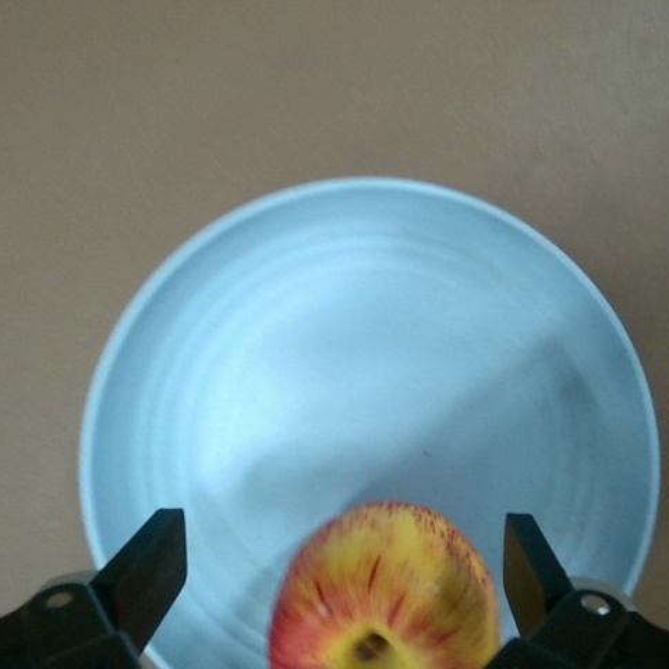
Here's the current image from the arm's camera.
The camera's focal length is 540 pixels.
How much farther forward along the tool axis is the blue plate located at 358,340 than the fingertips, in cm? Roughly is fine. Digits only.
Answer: 5
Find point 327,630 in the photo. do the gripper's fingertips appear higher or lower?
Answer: higher
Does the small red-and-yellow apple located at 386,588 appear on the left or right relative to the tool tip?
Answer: right
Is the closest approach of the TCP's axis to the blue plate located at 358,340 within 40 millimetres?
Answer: no
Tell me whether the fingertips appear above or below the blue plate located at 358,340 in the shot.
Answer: below
